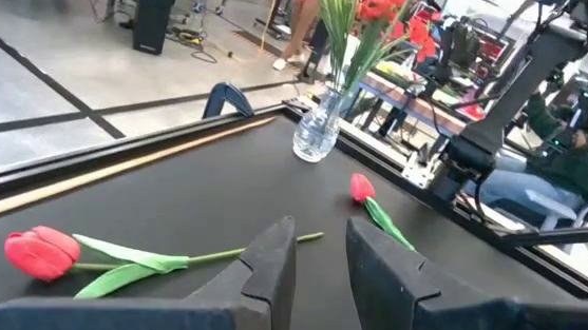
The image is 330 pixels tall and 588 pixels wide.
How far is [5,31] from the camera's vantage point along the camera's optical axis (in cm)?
245.4

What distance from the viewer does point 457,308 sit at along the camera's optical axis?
54 millimetres

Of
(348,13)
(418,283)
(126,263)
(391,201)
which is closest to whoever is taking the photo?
(418,283)

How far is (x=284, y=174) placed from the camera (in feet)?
1.78

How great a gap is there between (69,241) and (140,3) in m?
3.31

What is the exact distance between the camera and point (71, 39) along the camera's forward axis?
108.87 inches

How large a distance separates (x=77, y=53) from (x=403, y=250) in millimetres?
3179

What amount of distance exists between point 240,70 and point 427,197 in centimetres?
349.4

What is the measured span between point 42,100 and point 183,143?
1.97m

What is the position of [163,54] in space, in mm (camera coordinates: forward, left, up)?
(3315, 1264, 1069)

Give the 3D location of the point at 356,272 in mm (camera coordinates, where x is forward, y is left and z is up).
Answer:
(94, -17, -30)

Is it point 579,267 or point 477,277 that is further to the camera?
point 579,267

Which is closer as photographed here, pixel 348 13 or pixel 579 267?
pixel 348 13

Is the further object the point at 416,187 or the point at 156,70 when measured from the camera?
the point at 156,70

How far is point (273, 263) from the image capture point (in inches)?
2.83

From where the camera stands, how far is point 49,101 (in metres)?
1.97

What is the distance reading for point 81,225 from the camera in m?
0.32

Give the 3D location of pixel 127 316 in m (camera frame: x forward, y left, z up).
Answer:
(0.034, 0.017, -0.015)

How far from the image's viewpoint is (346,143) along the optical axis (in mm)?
715

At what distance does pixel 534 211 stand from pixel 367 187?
1555mm

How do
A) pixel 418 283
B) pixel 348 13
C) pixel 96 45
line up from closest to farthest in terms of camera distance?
pixel 418 283 → pixel 348 13 → pixel 96 45

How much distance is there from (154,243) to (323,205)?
25.5 centimetres

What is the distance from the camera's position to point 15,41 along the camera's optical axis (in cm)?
237.6
